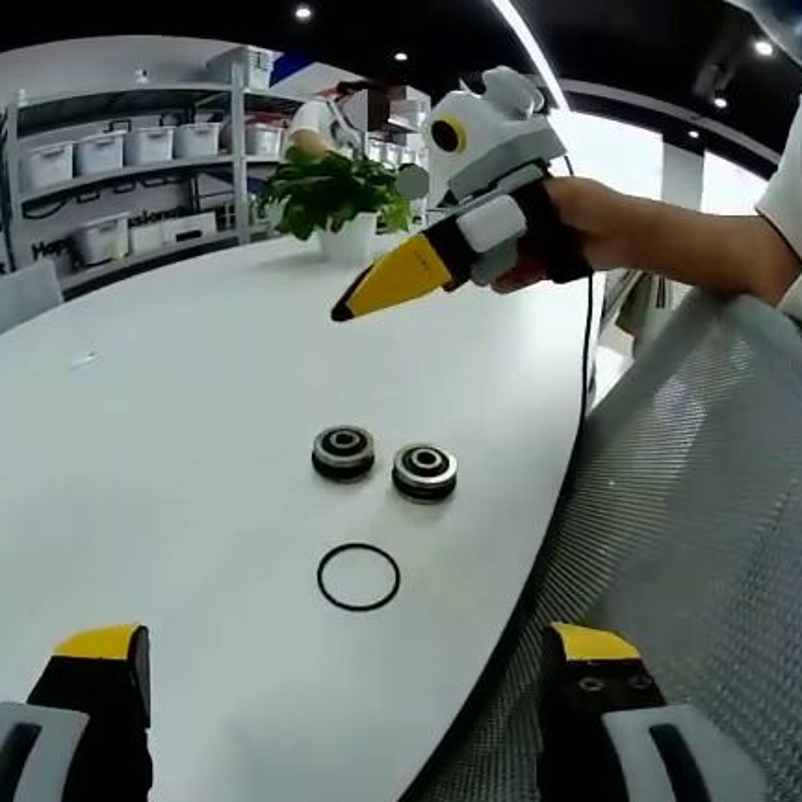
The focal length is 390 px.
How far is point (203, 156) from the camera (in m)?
1.705
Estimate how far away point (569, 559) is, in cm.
21.7
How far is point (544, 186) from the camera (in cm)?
16.6
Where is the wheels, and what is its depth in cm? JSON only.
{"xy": [346, 452], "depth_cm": 26.2}
